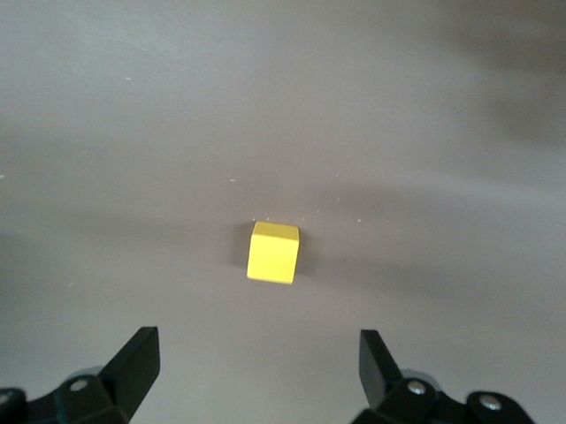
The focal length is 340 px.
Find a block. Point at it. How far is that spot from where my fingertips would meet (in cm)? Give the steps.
Where the fingertips would meet: pixel (262, 337), depth ≈ 16.4 cm
Block: pixel (274, 245), depth ≈ 35.5 cm
Ahead = object depth - fingertip depth = 35.5 - 16.4 = 19.1 cm
Right of the fingertips ≈ 0.0 cm
Down from the fingertips ≈ -2.7 cm
Total distance = sqrt(ahead^2 + right^2 + down^2) = sqrt(19.1^2 + 0.0^2 + (-2.7)^2) = 19.3 cm
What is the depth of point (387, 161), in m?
0.376
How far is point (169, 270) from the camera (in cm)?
41.8
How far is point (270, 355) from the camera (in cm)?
45.1
